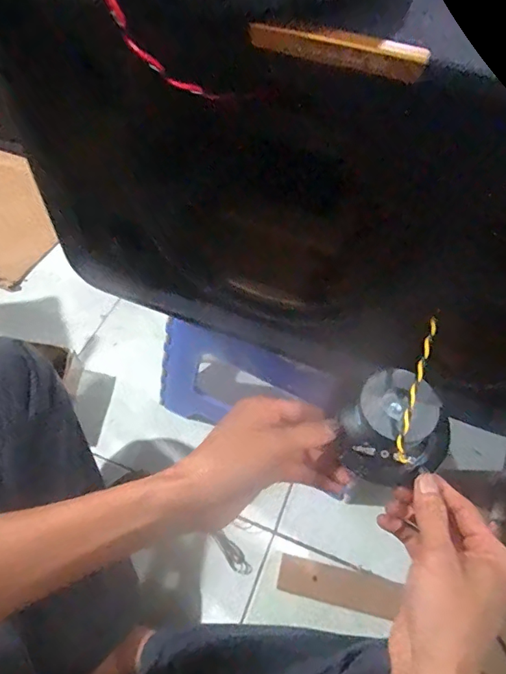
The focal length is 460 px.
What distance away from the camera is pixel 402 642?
0.959 ft

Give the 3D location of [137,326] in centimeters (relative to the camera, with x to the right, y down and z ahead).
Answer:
(-20.0, -1.8, 80.0)

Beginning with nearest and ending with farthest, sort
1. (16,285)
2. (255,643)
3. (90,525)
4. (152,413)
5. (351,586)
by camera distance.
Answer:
(90,525) < (255,643) < (351,586) < (152,413) < (16,285)

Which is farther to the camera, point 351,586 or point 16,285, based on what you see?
point 16,285

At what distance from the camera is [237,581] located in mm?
592

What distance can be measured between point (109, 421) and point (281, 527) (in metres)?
0.30

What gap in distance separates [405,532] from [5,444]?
382mm

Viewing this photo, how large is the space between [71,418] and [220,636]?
279 millimetres

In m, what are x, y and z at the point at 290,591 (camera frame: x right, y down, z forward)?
(0.048, 0.324, 0.589)

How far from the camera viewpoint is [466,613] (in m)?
0.27

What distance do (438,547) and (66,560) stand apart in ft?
0.79

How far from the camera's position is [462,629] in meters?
0.27

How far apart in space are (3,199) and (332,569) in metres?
0.97

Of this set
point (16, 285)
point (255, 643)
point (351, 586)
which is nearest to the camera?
point (255, 643)

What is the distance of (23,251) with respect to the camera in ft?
3.36

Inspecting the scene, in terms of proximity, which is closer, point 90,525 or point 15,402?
point 90,525

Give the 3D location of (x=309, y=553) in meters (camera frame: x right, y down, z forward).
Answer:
(0.075, 0.289, 0.620)

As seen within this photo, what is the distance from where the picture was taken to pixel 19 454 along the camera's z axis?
1.523 feet

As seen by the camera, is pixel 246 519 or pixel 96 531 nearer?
pixel 96 531

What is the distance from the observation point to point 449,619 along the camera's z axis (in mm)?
275

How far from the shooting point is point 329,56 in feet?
0.69

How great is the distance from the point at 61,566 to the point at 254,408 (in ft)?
0.54

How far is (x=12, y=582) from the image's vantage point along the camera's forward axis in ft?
0.96
